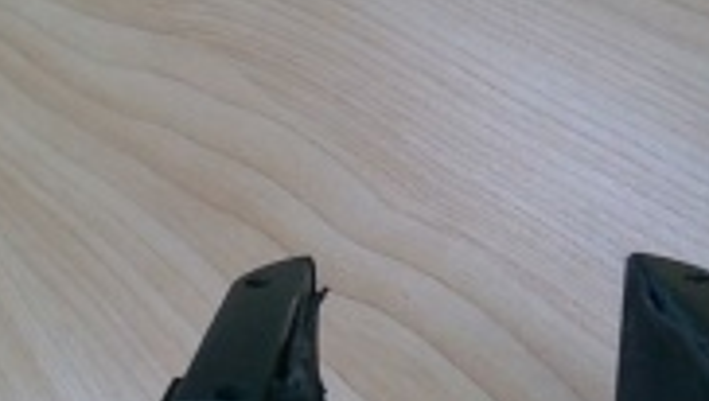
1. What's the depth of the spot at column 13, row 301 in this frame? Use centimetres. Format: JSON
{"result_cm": 24.8}
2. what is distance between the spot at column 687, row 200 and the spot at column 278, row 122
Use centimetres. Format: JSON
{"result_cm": 11.6}
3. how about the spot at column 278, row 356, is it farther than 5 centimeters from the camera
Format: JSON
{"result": true}
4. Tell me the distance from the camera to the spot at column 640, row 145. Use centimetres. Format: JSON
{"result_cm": 20.4}
